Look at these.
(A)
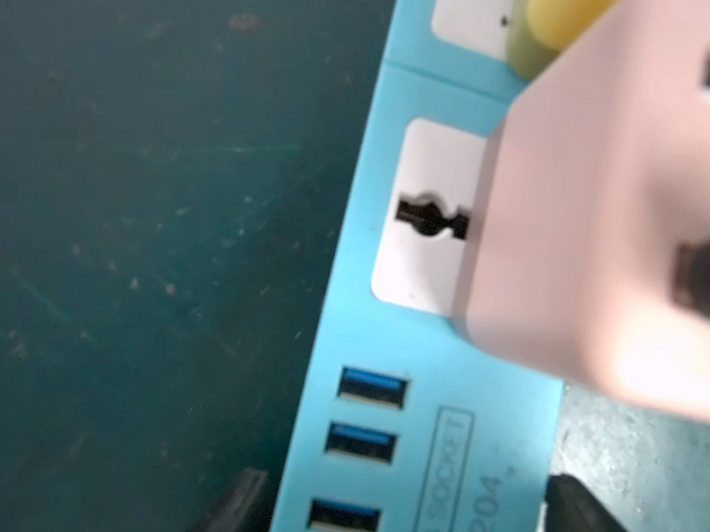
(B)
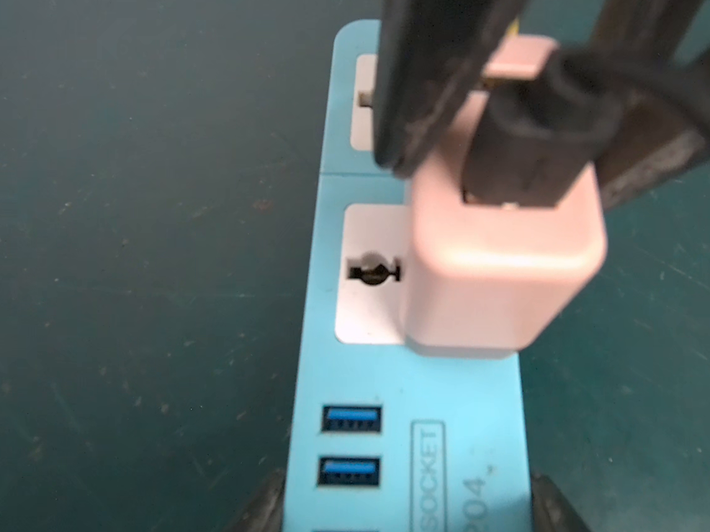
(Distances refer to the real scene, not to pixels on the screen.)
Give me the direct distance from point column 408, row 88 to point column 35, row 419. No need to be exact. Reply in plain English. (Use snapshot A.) Straight line: 4 inches.
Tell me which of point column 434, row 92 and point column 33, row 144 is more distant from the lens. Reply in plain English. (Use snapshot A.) point column 33, row 144
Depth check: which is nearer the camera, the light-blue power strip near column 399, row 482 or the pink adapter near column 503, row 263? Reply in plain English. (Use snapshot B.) The closer one is the pink adapter.
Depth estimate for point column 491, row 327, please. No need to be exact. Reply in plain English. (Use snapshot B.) It's roughly 3 inches from the lens.
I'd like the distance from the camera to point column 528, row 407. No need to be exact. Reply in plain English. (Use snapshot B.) About 4 inches.
